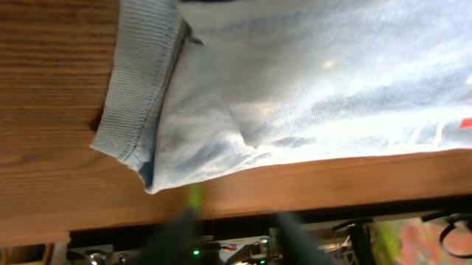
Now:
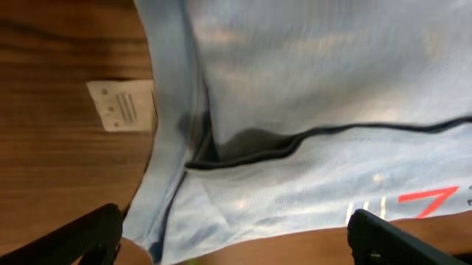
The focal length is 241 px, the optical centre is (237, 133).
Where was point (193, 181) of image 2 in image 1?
[196, 62]
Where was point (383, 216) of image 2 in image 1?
[435, 143]
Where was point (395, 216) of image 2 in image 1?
[450, 146]
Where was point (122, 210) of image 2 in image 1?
[93, 114]
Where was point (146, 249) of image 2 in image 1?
[135, 170]
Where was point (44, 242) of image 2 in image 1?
on the gripper
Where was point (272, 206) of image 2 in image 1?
[306, 117]
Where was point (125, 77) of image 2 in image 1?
out of view
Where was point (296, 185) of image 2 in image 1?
[350, 82]
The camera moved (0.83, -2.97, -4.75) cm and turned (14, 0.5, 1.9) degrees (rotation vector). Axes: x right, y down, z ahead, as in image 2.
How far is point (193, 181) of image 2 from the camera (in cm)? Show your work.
Match in image 1: (196, 62)
Lens distortion: small
Without the rotation = (196, 62) rotated by (-14, -0.5, -1.9) degrees = (194, 124)
Disparity in y = 124 - 181 = -57 px
Pixels from centre = 124 - 133 = -9 px
Depth = (focal length · move down - pixels from centre · move ahead) / disparity = (241 · (-2.97) - (-9) · (-4.75)) / (-57) = (-715.77 - 42.75) / (-57) = -758.52 / (-57) = 13.3 cm
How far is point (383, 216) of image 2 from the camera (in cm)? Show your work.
Match in image 1: (435, 143)
Lens distortion: small
Without the rotation = (435, 143) rotated by (-14, -0.5, -1.9) degrees = (440, 197)
Disparity in x = 440 - 383 = 57 px
Pixels from centre = 440 - 237 = 203 px
Depth = (focal length · move right - pixels from centre · move ahead) / disparity = (241 · 0.83 - 203 · (-4.75)) / 57 = (200.03 - (-964.25)) / 57 = 1164.28 / 57 = 20.4 cm
